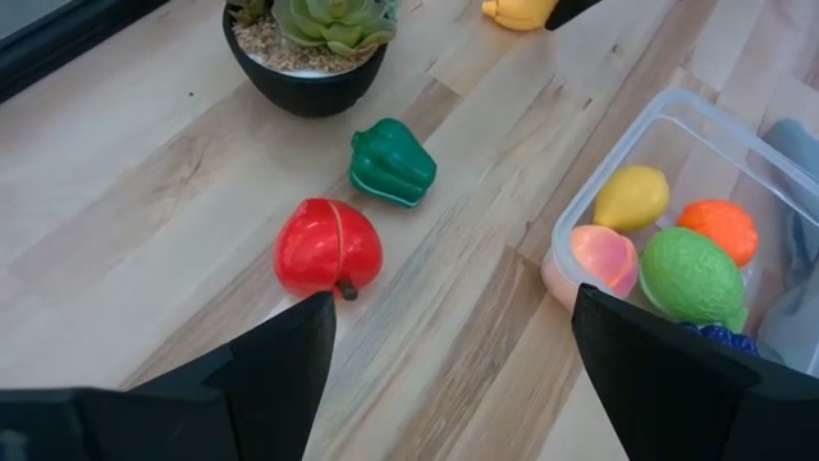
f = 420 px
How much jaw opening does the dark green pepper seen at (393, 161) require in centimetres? Probably around 5.5 centimeters.
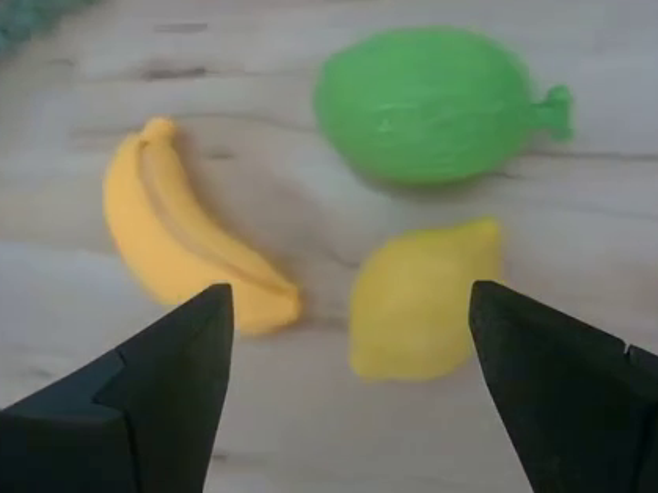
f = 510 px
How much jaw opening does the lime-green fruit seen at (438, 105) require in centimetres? Probably around 4.8 centimeters.
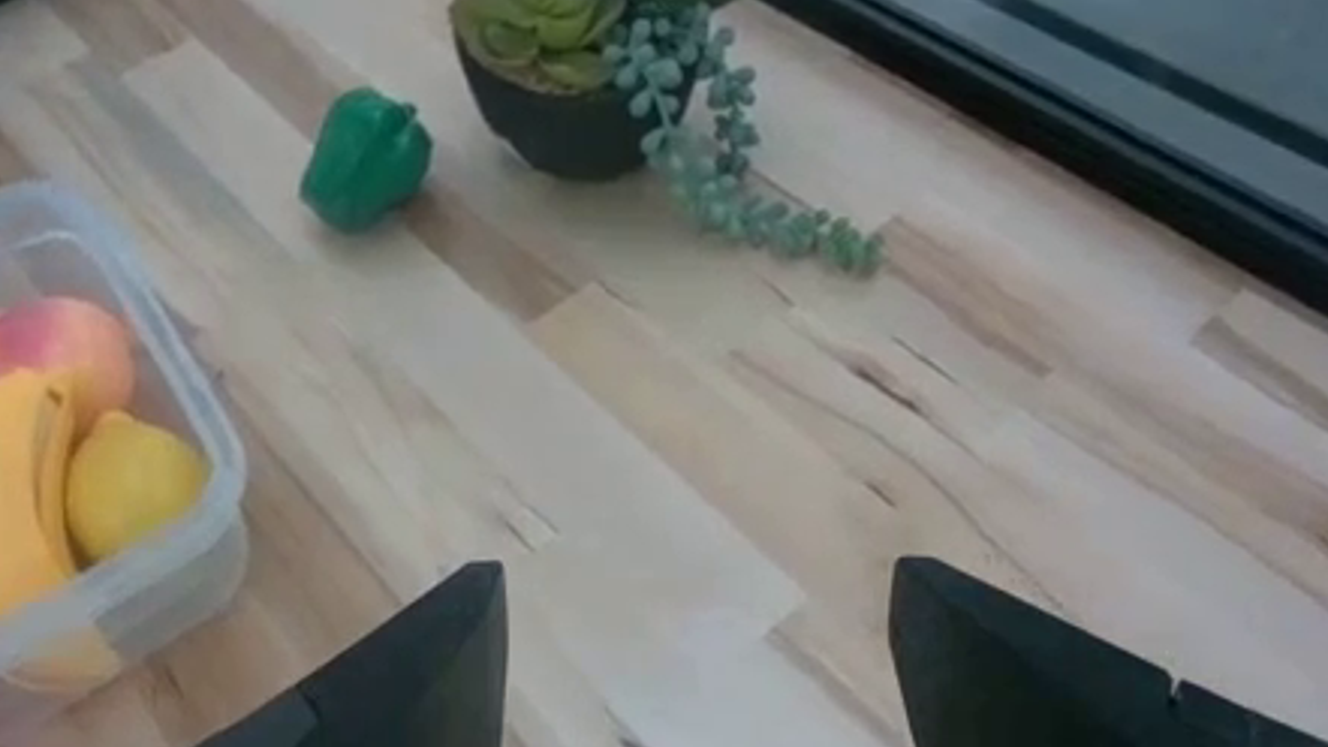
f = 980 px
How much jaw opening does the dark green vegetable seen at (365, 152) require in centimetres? Probably around 4.4 centimeters.
